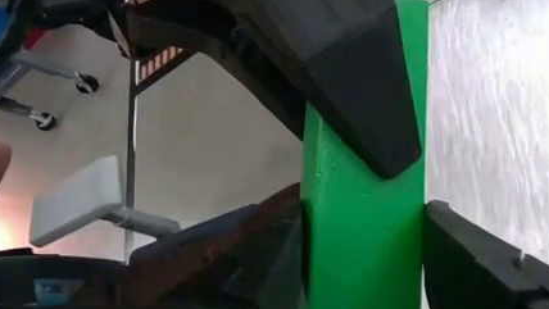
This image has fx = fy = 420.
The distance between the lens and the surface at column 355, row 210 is 9.5 cm.
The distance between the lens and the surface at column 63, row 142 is 209.4 cm.
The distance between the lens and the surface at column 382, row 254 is 9.5 cm.
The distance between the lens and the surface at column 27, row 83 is 244.2 cm.
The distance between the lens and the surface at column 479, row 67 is 25.4 cm.
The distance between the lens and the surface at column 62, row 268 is 78.6 cm.
